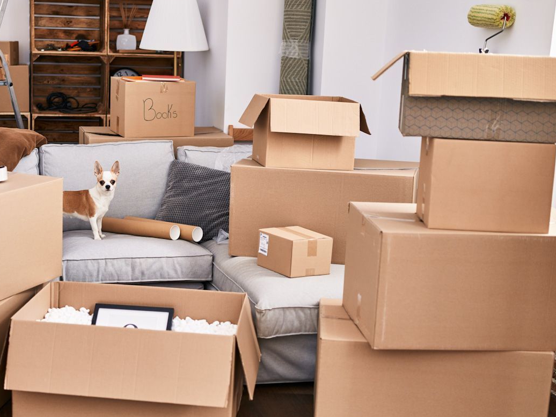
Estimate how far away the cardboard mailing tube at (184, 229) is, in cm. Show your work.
Endpoints: (125, 216), (203, 236)
Physical size ≈ 34.8 cm
Size in the image = √((203 - 125)² + (236 - 216)²) = 81 px
Focal length ≈ 830 px
Distance = focal length × physical size / size in the image = 830 × 34.8 / 81 = 356.6 cm
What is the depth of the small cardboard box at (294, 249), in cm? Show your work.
Endpoints: (257, 252), (332, 252)
Physical size ≈ 27.7 cm
Size in the image = 332 - 257 = 75 px
Distance = focal length × physical size / size in the image = 830 × 27.7 / 75 = 306.5 cm
